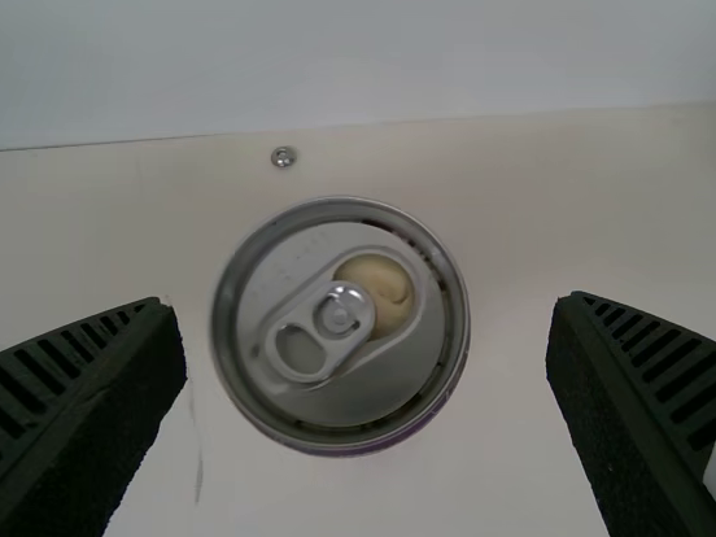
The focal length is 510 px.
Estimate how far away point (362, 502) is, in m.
0.231
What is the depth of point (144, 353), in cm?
9.9
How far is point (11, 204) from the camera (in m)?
0.270
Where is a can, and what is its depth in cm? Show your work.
Pixel: (341, 311)
Endpoints: (339, 197), (339, 455)
Size in the image = 455 − 197 = 258 px
Physical size ≈ 5.5 cm
Distance = focal length × physical size / size in the image = 510 × 5.5 / 258 = 10.9 cm
